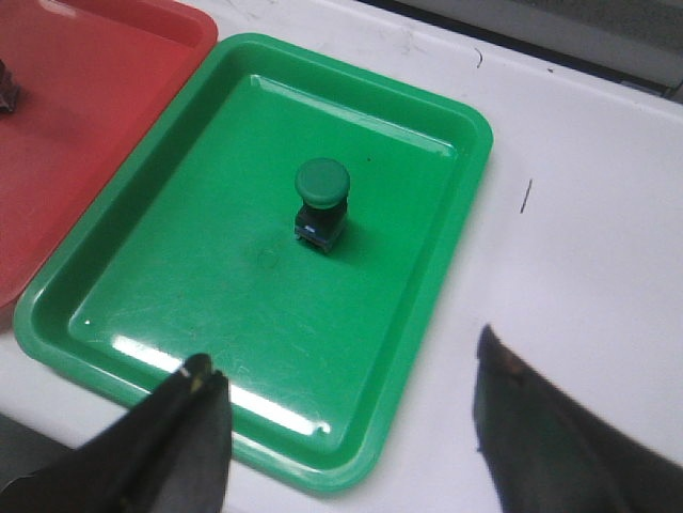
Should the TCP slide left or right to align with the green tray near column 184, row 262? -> My answer: left.
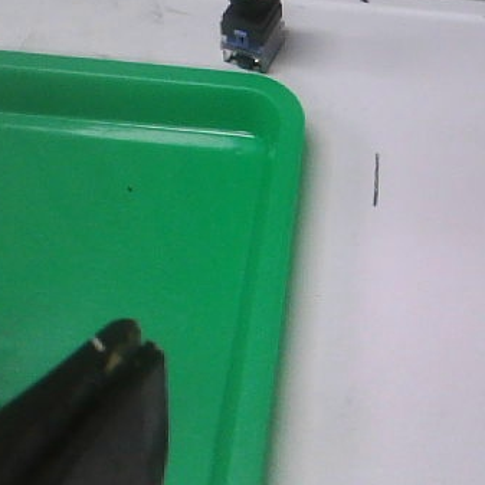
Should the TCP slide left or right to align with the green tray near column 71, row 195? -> My answer: left.
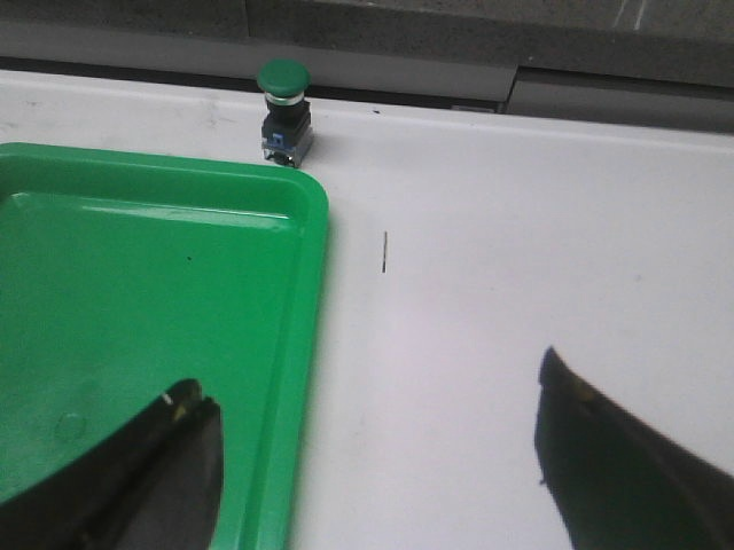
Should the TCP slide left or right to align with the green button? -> My answer: left.
